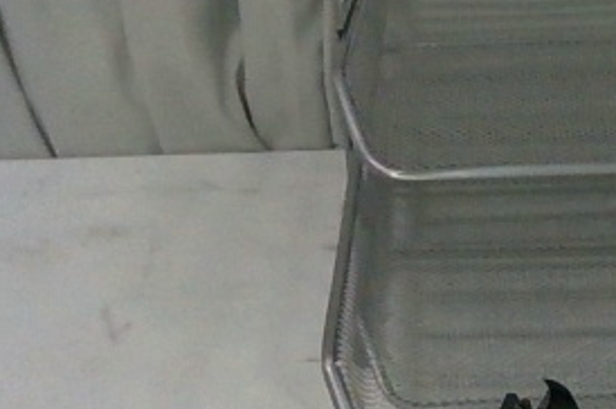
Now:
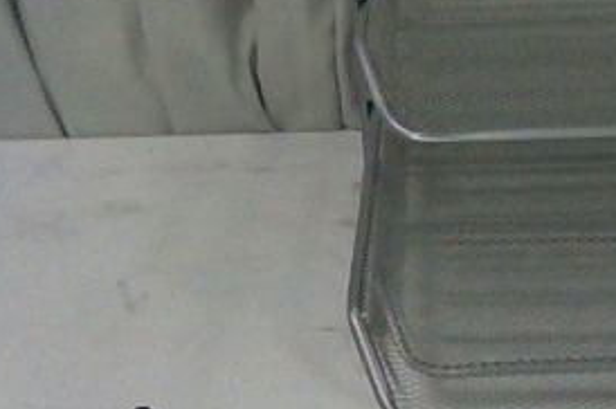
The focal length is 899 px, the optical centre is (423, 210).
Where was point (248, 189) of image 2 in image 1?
[235, 212]
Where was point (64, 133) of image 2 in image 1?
[51, 153]
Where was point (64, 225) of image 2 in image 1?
[48, 250]
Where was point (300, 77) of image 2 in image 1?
[287, 97]
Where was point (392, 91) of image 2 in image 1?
[372, 125]
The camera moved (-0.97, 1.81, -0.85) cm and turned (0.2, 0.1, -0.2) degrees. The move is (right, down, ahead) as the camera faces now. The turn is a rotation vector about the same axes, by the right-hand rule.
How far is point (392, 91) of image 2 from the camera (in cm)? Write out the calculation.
In image 1: (372, 125)
Lens distortion: small
Corrected for the turn = (372, 125) rotated by (-0.2, -0.1, 0.2) degrees = (371, 128)
Disparity in y = 128 - 91 = 37 px
Pixels from centre = 128 - 210 = -82 px
Depth = (focal length * move down - pixels from centre * move ahead) / disparity = (899 * 1.81 - (-82) * (-0.85)) / 37 = (1627.19 - 69.7) / 37 = 1557.49 / 37 = 42.1 cm
